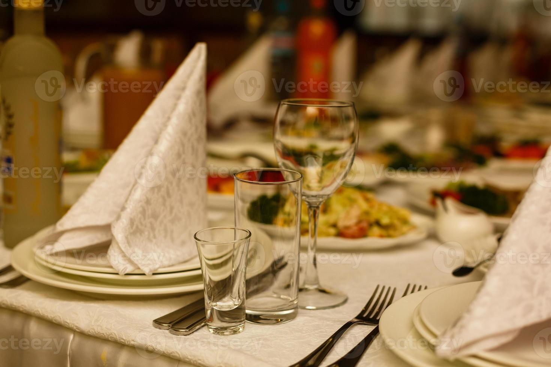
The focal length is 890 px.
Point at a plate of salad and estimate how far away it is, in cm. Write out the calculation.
Pixel: (353, 223)
Edge pixels: (249, 216), (431, 226)
Size in pixels = sqrt((431 - 249)^2 + (226 - 216)^2) = 182 px
Actual size: about 20.5 cm
Distance = focal length * actual size / size in pixels = 890 * 20.5 / 182 = 100.2 cm
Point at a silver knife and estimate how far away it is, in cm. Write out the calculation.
Pixel: (198, 318)
Edge pixels: (159, 328), (286, 263)
Size in pixels = sqrt((286 - 159)^2 + (328 - 263)^2) = 143 px
Actual size: about 12.4 cm
Distance = focal length * actual size / size in pixels = 890 * 12.4 / 143 = 77.2 cm
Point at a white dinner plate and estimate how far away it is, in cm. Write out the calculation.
Pixel: (85, 282)
Edge pixels: (12, 263), (199, 289)
Size in pixels = sqrt((199 - 12)^2 + (289 - 263)^2) = 189 px
Actual size: about 17.3 cm
Distance = focal length * actual size / size in pixels = 890 * 17.3 / 189 = 81.5 cm
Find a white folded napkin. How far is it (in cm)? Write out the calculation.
Pixel: (150, 184)
Edge pixels: (110, 261), (206, 48)
Size in pixels = sqrt((206 - 110)^2 + (261 - 48)^2) = 234 px
Actual size: about 22.3 cm
Distance = focal length * actual size / size in pixels = 890 * 22.3 / 234 = 84.8 cm
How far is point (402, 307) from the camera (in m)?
0.76
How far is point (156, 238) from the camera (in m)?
0.83
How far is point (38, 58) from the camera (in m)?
0.96
